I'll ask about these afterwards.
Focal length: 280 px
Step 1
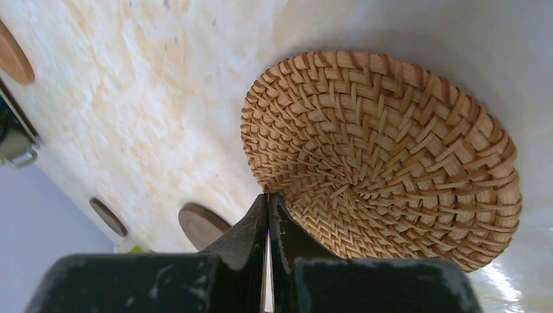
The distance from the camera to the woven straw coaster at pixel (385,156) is 9 centimeters.
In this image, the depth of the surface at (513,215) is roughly 8 centimeters.
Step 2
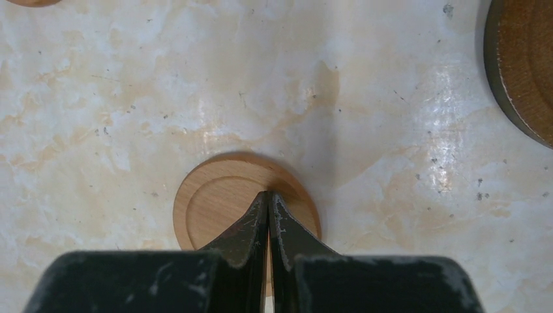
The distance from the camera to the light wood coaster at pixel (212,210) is 17 centimeters.
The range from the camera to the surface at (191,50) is 15 centimeters.
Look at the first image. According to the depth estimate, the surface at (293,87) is 10 centimeters from the camera.
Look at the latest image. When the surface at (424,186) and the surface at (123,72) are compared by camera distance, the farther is the surface at (123,72).
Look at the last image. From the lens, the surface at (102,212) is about 20 centimeters away.
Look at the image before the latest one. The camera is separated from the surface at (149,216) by 35 centimeters.
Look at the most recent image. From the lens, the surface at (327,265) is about 3 centimeters away.
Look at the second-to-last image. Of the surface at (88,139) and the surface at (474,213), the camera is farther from the surface at (88,139).
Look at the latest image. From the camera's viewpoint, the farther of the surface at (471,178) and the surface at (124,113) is the surface at (124,113).
